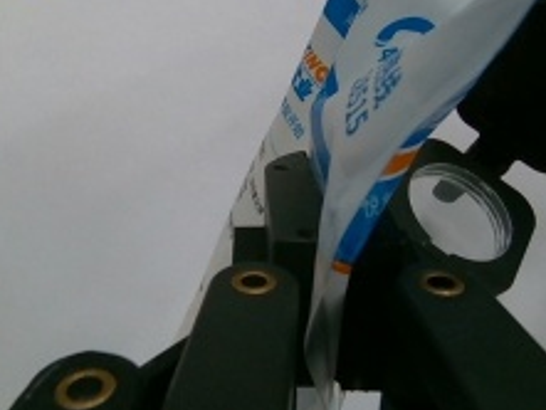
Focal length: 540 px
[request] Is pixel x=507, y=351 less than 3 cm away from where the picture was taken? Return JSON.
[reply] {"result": false}
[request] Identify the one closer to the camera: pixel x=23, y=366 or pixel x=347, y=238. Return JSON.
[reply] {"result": "pixel x=347, y=238"}
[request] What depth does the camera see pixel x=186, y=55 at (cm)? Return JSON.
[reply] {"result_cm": 38.9}
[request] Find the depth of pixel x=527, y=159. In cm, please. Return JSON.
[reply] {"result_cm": 28.5}
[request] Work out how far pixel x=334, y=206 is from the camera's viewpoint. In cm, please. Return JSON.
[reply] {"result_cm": 8.5}
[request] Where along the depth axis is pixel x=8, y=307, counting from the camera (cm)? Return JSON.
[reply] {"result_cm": 25.8}
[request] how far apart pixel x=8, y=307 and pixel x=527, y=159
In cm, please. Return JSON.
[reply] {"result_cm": 27.4}
